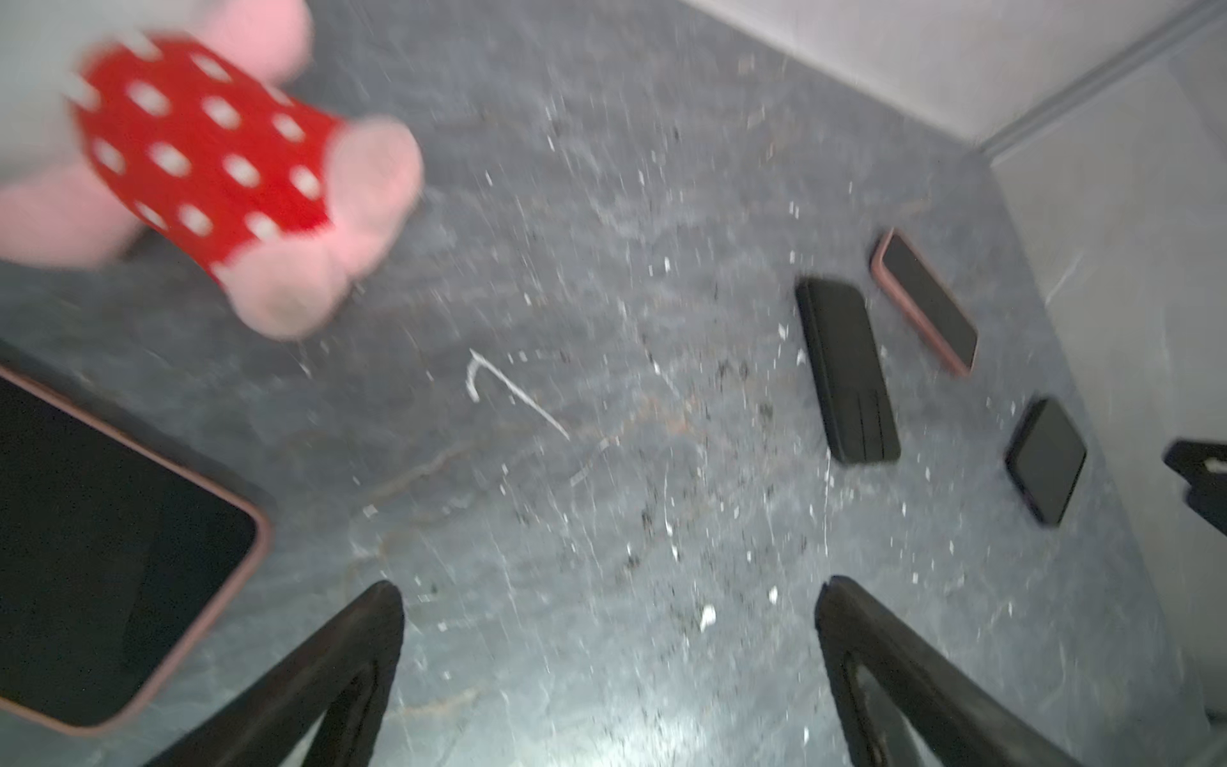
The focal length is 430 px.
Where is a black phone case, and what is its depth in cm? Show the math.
Pixel: (858, 419)
Opposite edges: (826, 279), (868, 463)
Apparent span = √((868 − 826)² + (463 − 279)²) = 189 px
Physical span ≈ 14.9 cm
Depth = focal length × physical span ÷ apparent span = 430 × 14.9 ÷ 189 = 33.9 cm
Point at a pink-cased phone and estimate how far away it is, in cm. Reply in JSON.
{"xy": [257, 552], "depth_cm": 17.1}
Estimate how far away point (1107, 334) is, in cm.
58.5
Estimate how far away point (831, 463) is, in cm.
32.9
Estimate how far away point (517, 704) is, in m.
0.198
